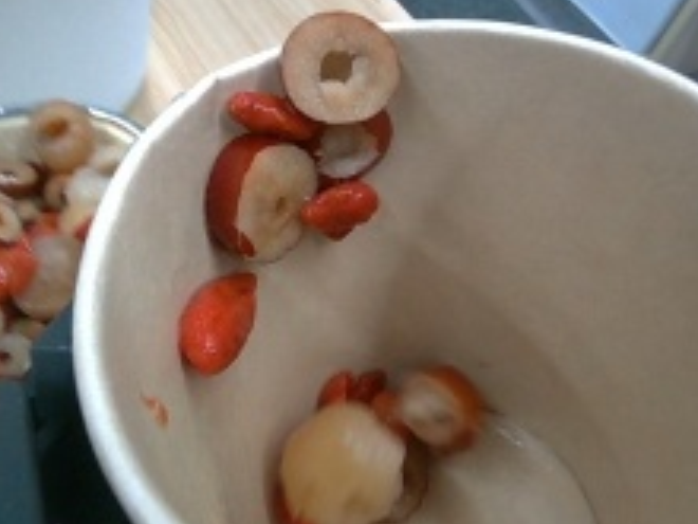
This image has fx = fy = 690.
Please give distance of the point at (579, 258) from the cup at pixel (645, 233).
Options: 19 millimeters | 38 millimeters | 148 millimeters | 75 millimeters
19 millimeters

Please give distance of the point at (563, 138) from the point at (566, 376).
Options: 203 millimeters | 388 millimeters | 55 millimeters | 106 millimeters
55 millimeters

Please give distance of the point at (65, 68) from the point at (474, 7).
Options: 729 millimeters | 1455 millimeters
1455 millimeters

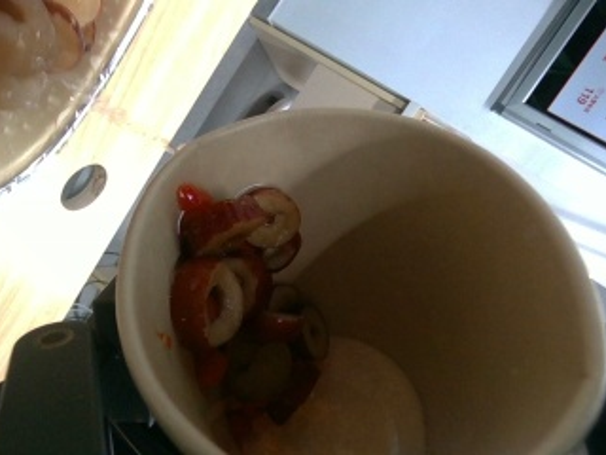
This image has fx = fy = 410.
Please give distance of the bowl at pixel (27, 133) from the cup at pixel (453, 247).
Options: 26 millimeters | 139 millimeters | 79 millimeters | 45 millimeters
139 millimeters

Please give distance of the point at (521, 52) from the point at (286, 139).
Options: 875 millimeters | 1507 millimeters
1507 millimeters

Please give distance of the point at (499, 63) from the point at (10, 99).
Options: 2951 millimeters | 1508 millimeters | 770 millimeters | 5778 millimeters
1508 millimeters

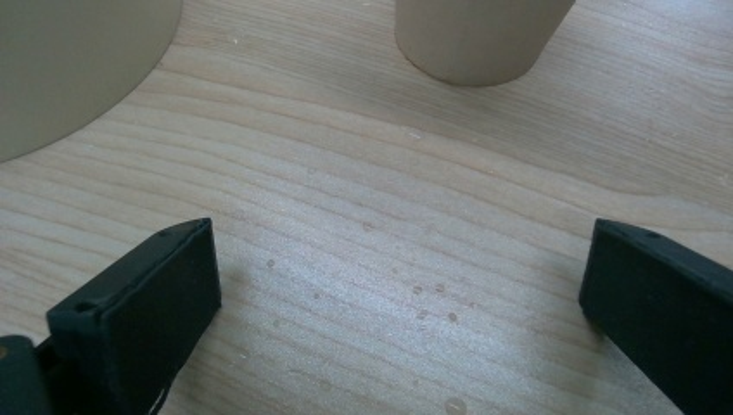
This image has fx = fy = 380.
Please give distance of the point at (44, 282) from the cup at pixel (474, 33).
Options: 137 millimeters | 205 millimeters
137 millimeters

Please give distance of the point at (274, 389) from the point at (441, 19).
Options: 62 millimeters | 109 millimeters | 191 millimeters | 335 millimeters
109 millimeters

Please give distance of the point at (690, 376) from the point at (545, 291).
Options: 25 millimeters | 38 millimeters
38 millimeters

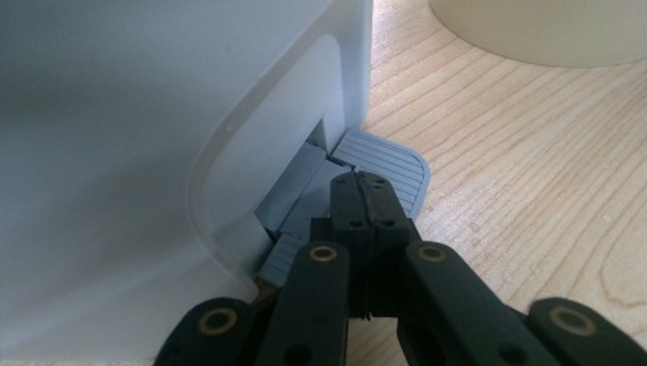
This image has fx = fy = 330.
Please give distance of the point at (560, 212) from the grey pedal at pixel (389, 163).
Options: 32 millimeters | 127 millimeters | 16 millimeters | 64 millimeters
64 millimeters

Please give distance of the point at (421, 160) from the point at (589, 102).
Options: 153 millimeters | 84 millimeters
84 millimeters

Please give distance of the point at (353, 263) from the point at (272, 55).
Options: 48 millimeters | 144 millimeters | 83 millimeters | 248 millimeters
48 millimeters

